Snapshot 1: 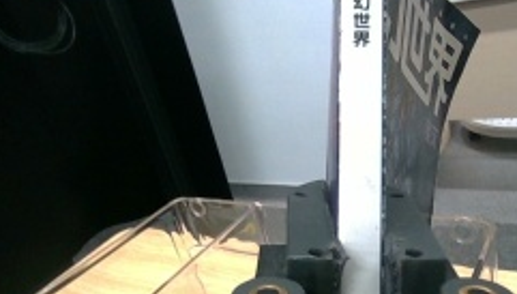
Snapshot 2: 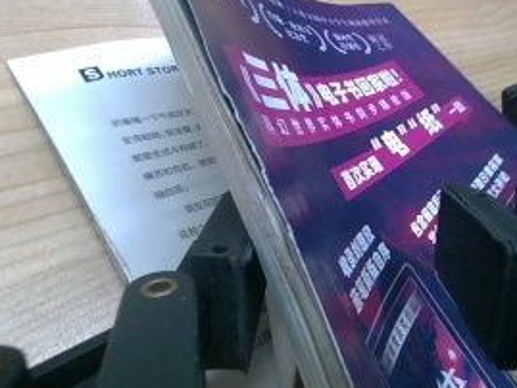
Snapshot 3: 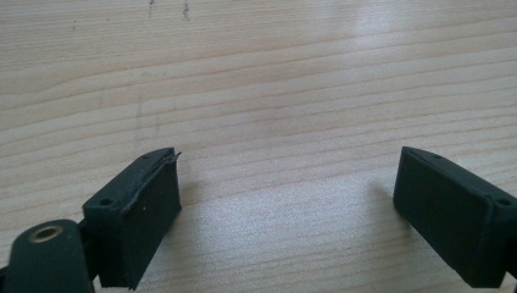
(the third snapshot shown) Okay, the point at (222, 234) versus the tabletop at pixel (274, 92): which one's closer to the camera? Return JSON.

{"value": "point at (222, 234)"}

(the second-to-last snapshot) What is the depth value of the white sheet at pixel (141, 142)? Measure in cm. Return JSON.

{"value_cm": 13}

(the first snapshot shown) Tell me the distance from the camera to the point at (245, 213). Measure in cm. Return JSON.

{"value_cm": 33}

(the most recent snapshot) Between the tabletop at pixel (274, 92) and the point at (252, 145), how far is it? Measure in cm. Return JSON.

{"value_cm": 3}

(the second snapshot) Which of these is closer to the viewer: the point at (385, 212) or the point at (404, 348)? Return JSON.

{"value": "point at (404, 348)"}

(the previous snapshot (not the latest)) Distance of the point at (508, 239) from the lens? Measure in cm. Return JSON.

{"value_cm": 7}

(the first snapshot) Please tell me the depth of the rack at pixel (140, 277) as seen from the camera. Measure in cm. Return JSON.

{"value_cm": 34}

